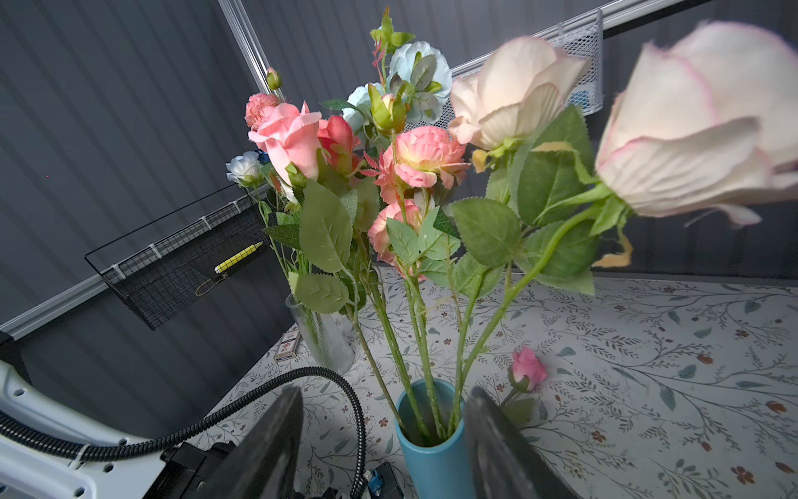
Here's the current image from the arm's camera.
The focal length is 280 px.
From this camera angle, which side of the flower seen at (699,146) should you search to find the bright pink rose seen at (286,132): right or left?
Left.

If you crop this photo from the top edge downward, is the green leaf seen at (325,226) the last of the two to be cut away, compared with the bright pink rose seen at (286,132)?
Yes.

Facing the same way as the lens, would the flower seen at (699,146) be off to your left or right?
Right.

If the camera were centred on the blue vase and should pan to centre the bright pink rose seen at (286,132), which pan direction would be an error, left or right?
Right.

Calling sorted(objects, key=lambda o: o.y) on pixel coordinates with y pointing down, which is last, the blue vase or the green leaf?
The blue vase.

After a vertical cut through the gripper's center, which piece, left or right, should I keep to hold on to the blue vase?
Right.

